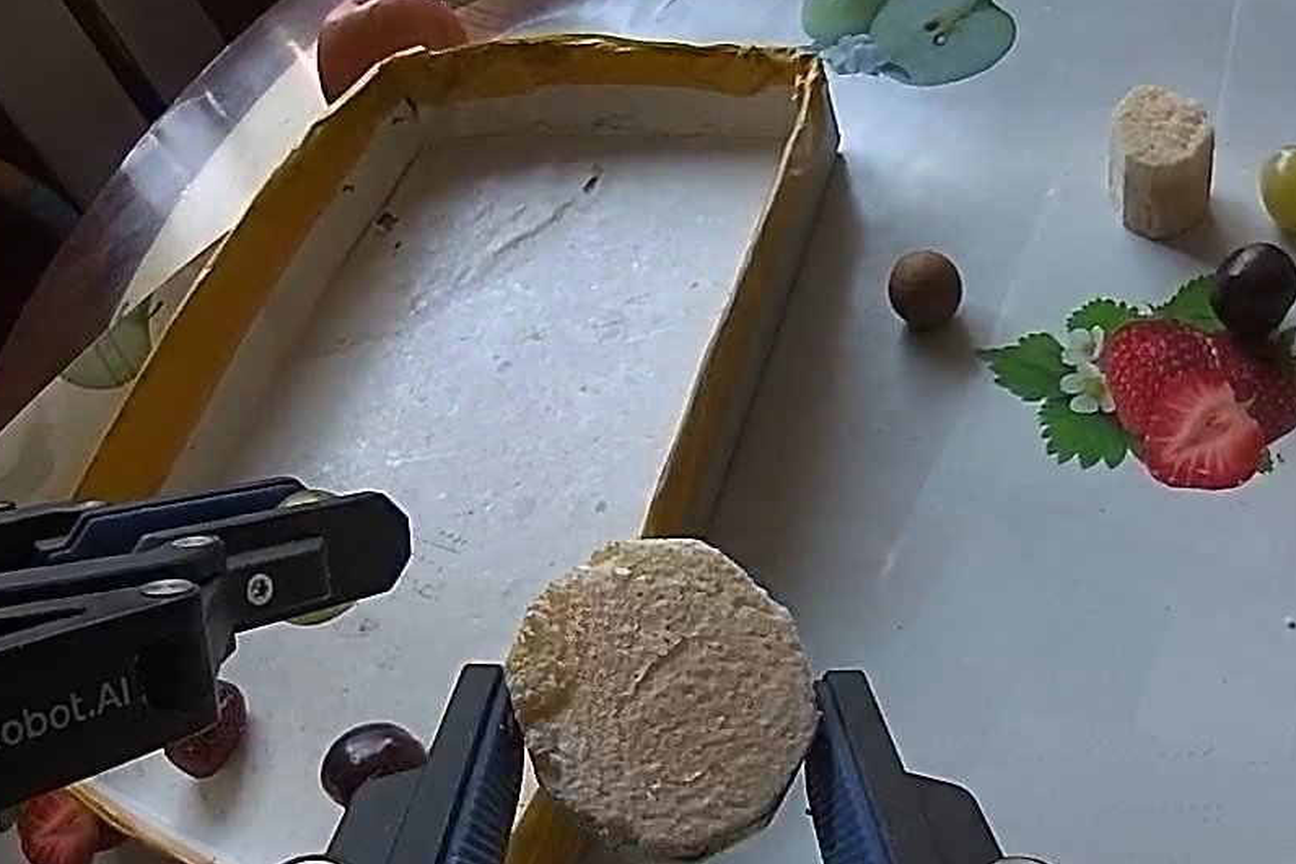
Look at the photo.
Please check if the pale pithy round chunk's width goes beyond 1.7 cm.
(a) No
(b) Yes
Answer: (b)
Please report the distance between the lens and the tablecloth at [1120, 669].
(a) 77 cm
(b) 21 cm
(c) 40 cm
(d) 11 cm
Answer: (b)
